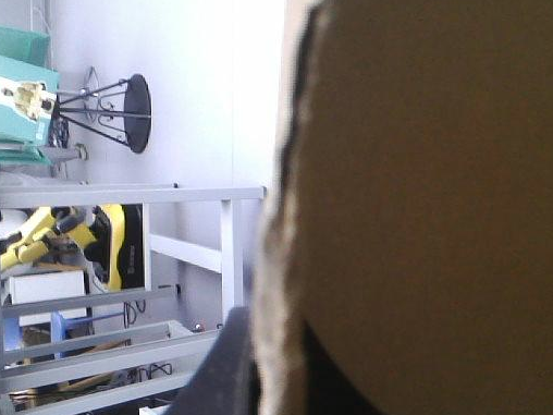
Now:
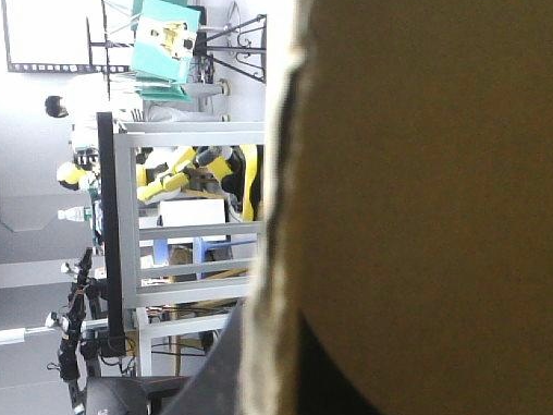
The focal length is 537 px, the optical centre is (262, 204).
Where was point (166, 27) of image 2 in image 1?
[21, 87]
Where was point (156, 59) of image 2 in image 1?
[10, 119]
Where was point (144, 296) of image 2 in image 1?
[8, 380]
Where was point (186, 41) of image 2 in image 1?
[45, 102]
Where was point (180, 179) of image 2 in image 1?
[38, 248]
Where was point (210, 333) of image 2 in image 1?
out of view
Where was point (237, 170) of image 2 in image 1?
[102, 237]
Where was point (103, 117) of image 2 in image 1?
out of view
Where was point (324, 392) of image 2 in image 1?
on the gripper
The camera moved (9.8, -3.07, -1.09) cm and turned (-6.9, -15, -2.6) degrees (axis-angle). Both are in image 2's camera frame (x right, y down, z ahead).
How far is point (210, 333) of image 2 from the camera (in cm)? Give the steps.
Same point in image 1: out of view, so can't triangulate
Depth by eye: about 294.3 cm
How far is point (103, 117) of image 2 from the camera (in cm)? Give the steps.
Same point in image 1: out of view, so can't triangulate
Depth by eye: about 192.0 cm
